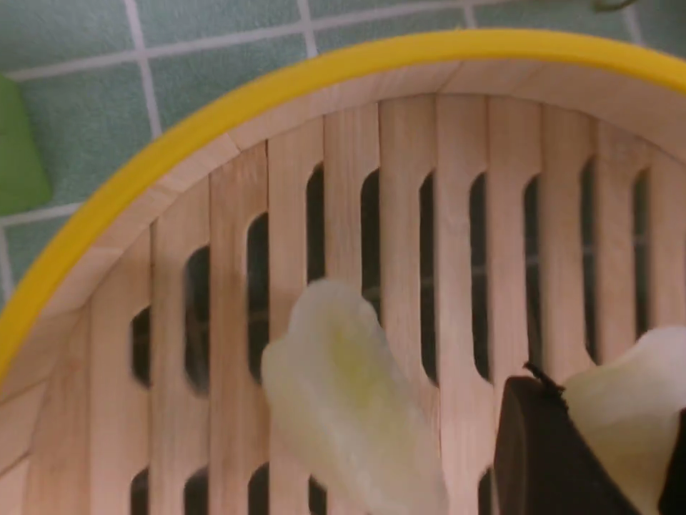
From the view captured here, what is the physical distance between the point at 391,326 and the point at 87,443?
0.257 feet

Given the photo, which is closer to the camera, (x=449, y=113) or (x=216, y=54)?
(x=449, y=113)

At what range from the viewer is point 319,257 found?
0.166 meters

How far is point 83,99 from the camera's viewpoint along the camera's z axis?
0.622ft

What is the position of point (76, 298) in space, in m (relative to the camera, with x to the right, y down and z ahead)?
(-0.059, 0.009, 0.144)

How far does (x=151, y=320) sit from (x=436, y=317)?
0.072 m

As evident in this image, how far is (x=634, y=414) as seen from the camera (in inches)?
4.22

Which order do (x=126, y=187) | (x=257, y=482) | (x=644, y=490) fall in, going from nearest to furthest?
(x=644, y=490) < (x=126, y=187) < (x=257, y=482)

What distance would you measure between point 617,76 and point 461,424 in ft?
0.295

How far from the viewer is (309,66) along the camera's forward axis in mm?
134

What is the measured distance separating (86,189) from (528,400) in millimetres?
140

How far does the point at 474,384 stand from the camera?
0.165 metres

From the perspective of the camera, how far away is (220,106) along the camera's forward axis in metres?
0.132

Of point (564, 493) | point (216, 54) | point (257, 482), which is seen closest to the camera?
point (564, 493)

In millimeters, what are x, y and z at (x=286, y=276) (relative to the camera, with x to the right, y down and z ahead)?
(-14, 5, 164)

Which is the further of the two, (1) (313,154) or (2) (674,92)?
(1) (313,154)

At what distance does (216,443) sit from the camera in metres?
0.159

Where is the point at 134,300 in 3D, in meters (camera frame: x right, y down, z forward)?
(-0.050, 0.010, 0.157)

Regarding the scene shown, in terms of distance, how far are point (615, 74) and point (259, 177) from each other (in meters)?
0.086

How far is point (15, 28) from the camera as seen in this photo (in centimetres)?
19.0

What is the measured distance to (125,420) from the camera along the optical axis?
0.513ft

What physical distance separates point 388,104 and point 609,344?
0.084 m

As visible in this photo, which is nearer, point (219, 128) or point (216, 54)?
point (219, 128)
